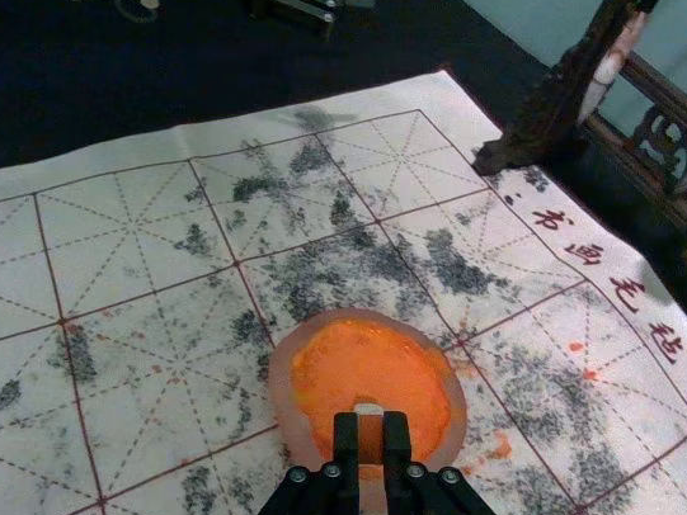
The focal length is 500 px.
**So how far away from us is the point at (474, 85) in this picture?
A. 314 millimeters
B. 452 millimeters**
B

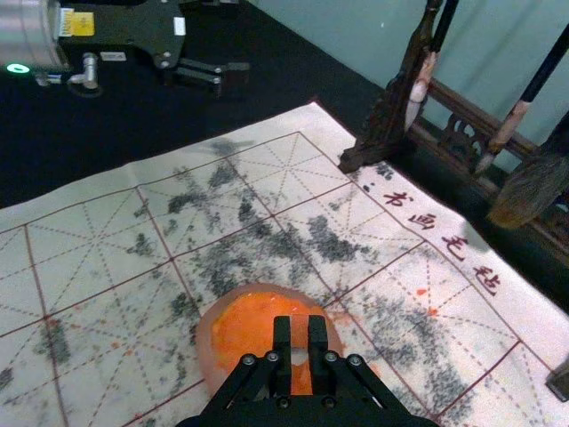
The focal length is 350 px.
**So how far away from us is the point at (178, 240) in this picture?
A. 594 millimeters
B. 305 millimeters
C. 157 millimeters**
B

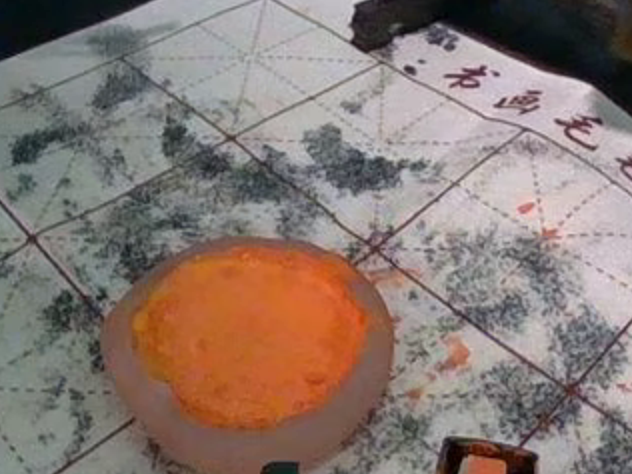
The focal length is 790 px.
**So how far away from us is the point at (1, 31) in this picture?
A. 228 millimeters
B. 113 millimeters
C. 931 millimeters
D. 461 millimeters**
D

